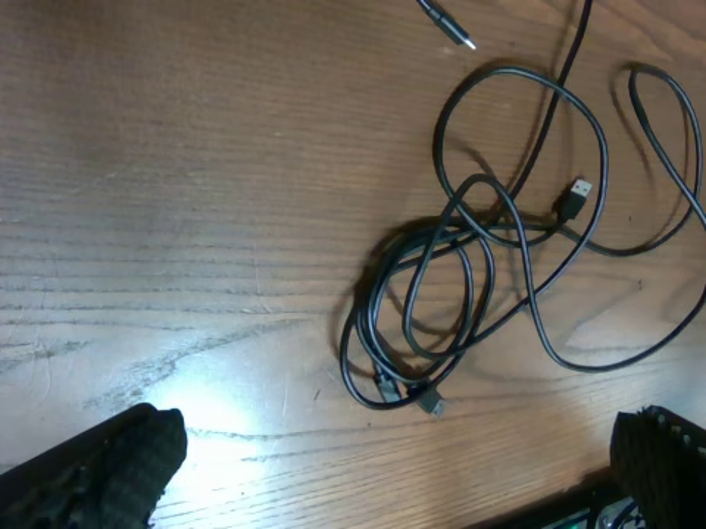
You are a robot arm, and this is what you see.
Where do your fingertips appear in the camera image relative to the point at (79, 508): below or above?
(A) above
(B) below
(A)
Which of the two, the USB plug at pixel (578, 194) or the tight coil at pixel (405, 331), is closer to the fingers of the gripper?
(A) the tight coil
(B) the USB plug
(A)
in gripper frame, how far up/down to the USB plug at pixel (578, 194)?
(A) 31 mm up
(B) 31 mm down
(B)
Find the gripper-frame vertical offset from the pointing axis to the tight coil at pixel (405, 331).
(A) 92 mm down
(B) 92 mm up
(A)
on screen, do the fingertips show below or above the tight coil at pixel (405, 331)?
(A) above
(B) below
(B)
